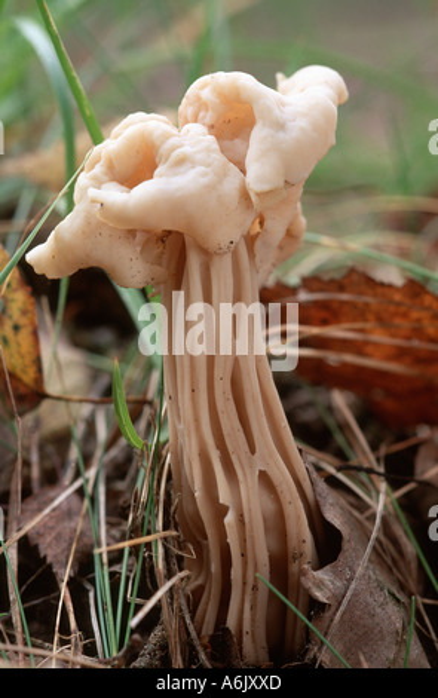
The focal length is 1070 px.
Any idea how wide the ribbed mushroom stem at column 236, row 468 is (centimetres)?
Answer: Something like 1.8 centimetres.
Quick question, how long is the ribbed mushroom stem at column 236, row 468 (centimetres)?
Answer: Somewhere around 6.0 centimetres.
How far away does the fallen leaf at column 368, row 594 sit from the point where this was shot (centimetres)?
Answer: The camera is 15.4 centimetres from the fallen leaf at column 368, row 594.
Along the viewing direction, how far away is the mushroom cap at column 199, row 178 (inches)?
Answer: Roughly 5.4 inches.
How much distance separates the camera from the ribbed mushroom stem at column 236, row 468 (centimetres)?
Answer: About 15.0 centimetres.
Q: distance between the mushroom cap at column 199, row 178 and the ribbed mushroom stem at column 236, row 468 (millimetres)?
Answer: Somewhere around 41 millimetres.
